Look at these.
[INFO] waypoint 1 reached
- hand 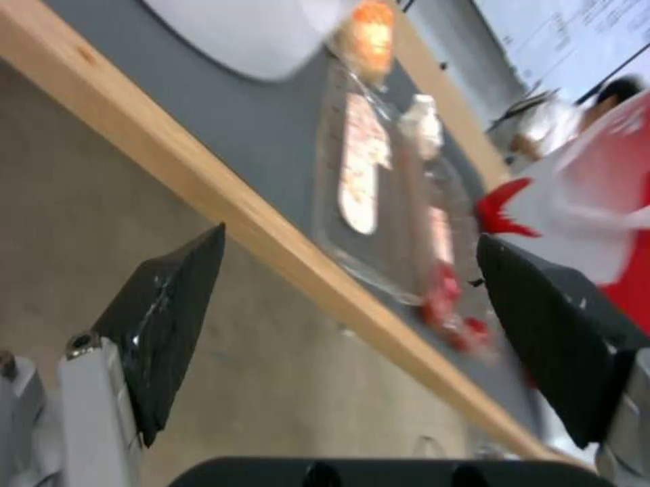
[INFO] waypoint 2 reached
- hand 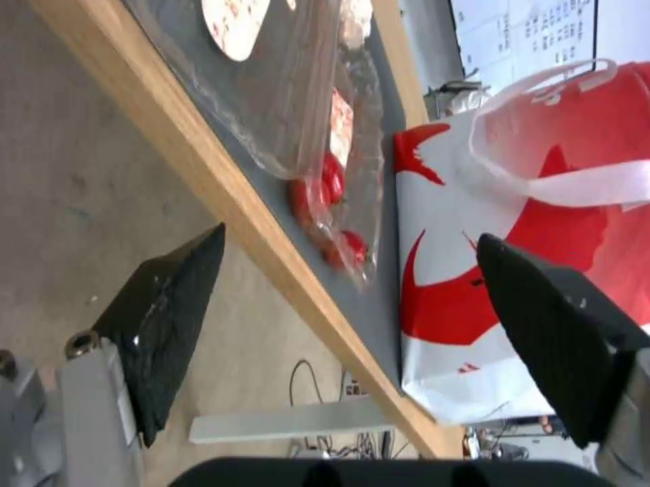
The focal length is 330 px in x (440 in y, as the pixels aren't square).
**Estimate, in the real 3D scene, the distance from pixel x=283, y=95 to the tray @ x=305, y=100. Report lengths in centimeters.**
1.6 centimeters

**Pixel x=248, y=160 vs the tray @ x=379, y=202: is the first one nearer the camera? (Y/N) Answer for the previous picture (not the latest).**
Y

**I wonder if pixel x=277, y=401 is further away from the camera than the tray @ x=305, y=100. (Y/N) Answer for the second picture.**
Y

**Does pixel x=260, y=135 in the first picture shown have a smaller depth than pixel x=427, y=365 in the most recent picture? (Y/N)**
Y

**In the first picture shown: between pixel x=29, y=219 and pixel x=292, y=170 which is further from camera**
Pixel x=29, y=219

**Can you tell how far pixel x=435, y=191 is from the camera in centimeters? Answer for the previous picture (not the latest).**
38.6 centimeters

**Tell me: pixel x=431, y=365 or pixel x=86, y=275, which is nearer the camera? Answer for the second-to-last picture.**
Pixel x=431, y=365

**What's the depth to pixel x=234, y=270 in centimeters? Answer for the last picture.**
120.0 centimeters

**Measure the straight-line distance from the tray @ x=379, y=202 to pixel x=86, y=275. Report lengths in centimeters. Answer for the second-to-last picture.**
80.7 centimeters

